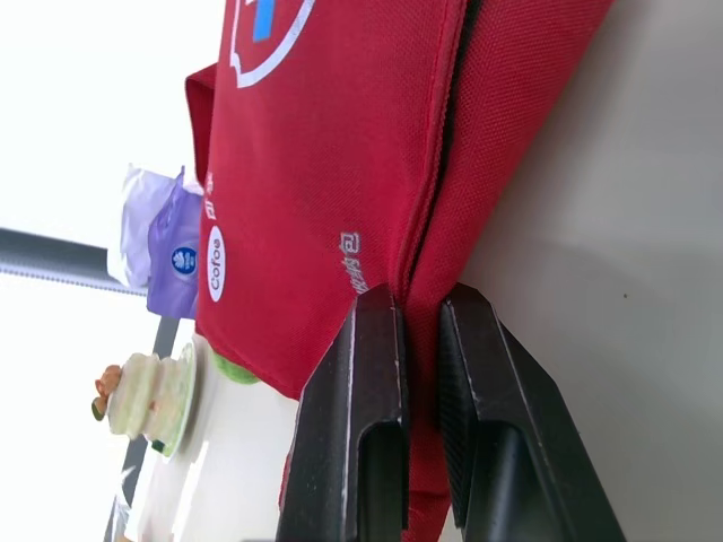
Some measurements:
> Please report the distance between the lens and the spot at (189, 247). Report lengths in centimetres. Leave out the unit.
37.6
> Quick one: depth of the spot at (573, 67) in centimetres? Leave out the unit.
7.5
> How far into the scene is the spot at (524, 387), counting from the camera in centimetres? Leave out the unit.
6.4
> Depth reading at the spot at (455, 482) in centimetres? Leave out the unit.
6.8
